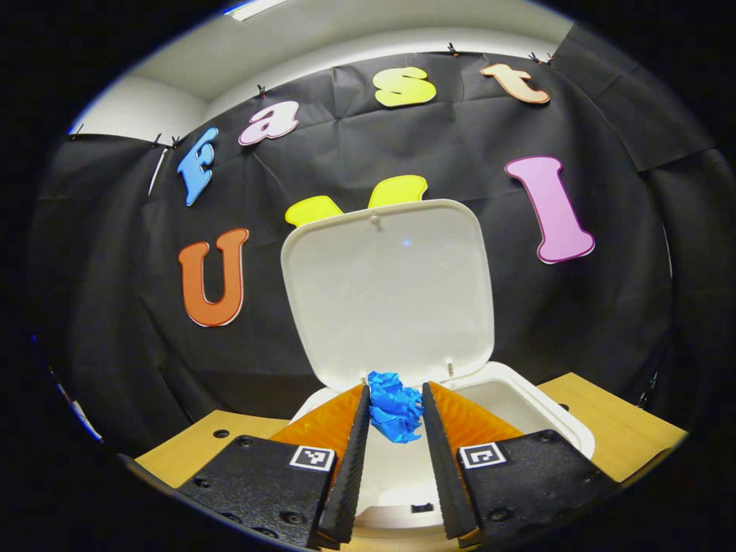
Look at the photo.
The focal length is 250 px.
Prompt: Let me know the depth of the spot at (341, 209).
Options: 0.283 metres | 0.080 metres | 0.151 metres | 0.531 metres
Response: 0.531 metres

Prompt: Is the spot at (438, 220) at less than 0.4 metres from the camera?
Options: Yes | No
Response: Yes

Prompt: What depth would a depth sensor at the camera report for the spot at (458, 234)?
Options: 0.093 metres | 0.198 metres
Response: 0.198 metres

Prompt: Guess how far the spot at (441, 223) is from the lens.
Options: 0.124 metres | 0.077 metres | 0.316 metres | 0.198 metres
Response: 0.198 metres

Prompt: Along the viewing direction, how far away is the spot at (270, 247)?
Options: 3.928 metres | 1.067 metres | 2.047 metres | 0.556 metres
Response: 0.556 metres

